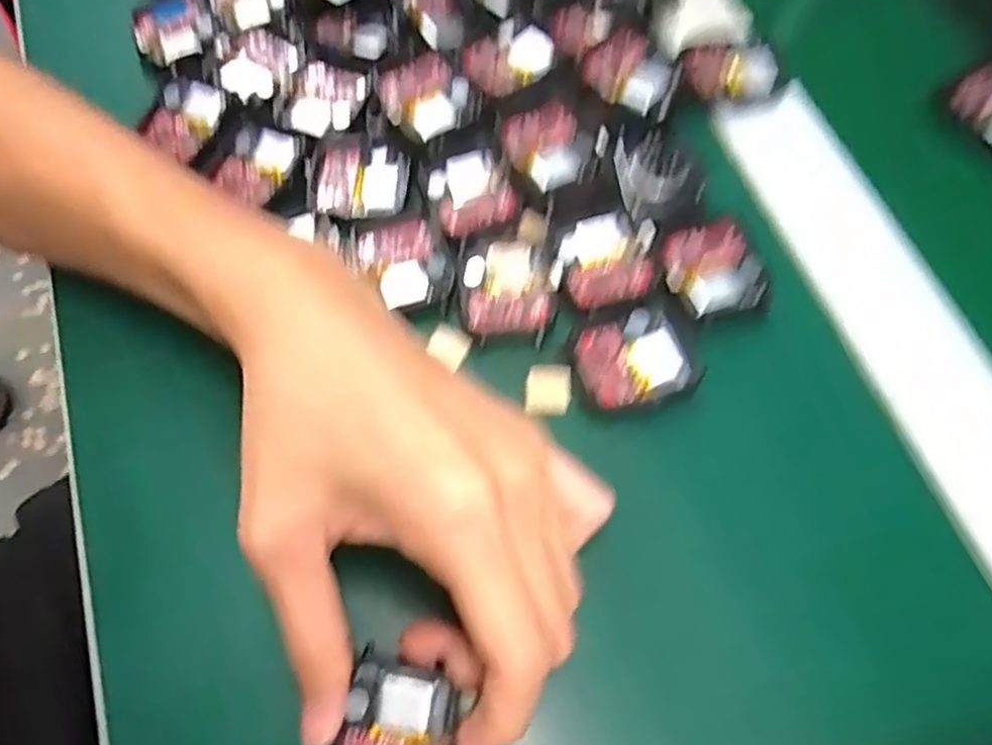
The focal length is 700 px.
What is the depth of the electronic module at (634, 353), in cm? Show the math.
Edge pixels: (574, 380), (684, 345)
Actual size: about 4.3 cm
Size in pixels = sqrt((684 - 574)^2 + (380 - 345)^2) = 115 px
Distance from the camera = focal length * actual size / size in pixels = 700 * 4.3 / 115 = 26.2 cm
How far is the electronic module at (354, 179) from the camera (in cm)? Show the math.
Edge pixels: (310, 179), (410, 179)
Actual size: about 4.2 cm
Size in pixels = 410 - 310 = 100 px
Distance from the camera = focal length * actual size / size in pixels = 700 * 4.2 / 100 = 29.4 cm
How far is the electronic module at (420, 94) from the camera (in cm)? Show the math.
Edge pixels: (384, 116), (466, 79)
Actual size: about 3.9 cm
Size in pixels = sqrt((466 - 384)^2 + (116 - 79)^2) = 90 px
Distance from the camera = focal length * actual size / size in pixels = 700 * 3.9 / 90 = 30.3 cm
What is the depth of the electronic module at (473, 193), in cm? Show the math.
Edge pixels: (428, 206), (511, 181)
Actual size: about 3.7 cm
Size in pixels = sqrt((511 - 428)^2 + (206 - 181)^2) = 87 px
Distance from the camera = focal length * actual size / size in pixels = 700 * 3.7 / 87 = 29.8 cm
